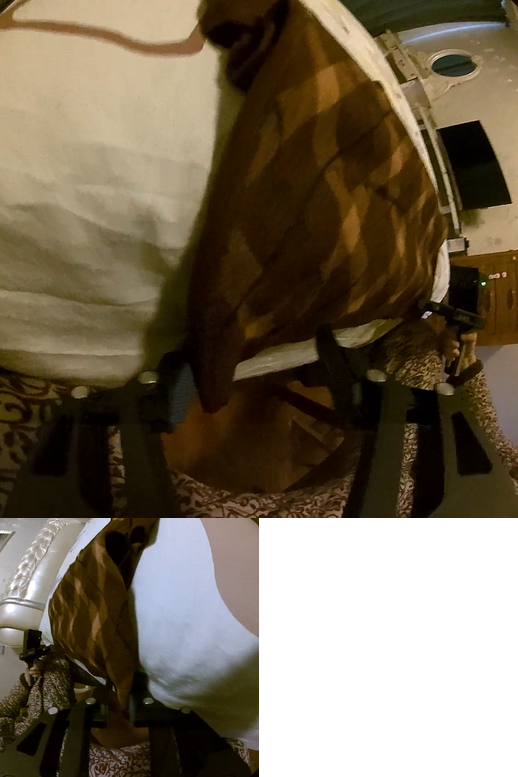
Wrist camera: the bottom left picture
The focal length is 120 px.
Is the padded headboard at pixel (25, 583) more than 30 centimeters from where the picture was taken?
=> yes
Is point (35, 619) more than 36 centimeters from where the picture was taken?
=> yes
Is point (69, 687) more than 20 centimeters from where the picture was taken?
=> yes
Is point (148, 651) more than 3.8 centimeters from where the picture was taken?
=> yes
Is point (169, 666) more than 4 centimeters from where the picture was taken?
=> yes
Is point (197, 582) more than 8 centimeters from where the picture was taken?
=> no
